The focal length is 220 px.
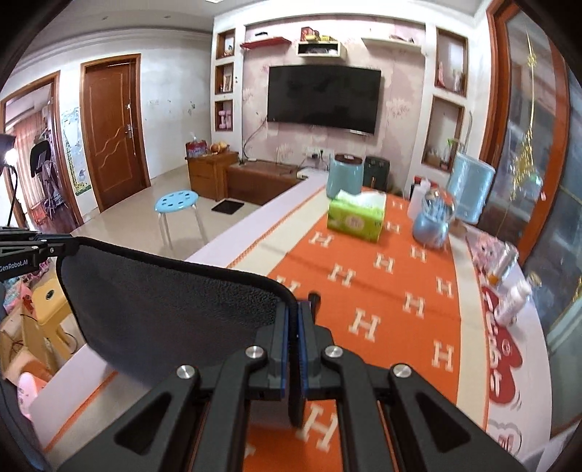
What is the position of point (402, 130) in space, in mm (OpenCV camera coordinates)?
(981, -1064, 1598)

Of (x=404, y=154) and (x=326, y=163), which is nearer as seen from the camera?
(x=404, y=154)

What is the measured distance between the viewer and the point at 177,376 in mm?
60

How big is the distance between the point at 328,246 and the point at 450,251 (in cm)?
36.4

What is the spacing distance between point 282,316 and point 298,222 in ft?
1.546

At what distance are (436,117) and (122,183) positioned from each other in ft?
12.810

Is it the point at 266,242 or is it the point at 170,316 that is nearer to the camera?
the point at 170,316

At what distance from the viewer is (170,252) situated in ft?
5.315

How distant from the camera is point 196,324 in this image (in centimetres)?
16.5

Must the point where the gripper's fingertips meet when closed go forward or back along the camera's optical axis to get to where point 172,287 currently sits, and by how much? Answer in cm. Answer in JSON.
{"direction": "forward", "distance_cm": 3.4}

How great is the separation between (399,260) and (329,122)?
1.826 metres

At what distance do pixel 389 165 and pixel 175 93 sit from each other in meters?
3.293

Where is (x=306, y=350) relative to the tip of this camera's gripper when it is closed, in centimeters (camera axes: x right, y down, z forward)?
(0.5, 0.3, -4.8)

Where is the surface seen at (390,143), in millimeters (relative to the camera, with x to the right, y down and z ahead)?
(898, -969, 1719)

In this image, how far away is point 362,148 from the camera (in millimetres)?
1875

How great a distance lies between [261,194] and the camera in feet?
7.276

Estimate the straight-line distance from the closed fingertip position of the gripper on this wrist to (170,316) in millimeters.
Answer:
114

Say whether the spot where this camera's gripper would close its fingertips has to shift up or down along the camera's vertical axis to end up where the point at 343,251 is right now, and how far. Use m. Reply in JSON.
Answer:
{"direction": "up", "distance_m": 0.032}

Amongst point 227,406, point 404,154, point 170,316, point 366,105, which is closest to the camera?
point 227,406

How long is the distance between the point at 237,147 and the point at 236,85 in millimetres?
767

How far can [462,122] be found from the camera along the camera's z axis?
47.54 inches

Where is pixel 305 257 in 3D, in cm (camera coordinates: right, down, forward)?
(2.7, 1.7, 45.3)

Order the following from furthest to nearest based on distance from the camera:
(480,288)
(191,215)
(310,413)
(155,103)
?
(155,103) → (191,215) → (480,288) → (310,413)

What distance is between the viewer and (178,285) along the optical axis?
162mm

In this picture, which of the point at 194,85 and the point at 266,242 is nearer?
the point at 266,242

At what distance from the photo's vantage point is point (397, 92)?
1.424m

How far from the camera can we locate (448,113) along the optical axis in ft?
4.233
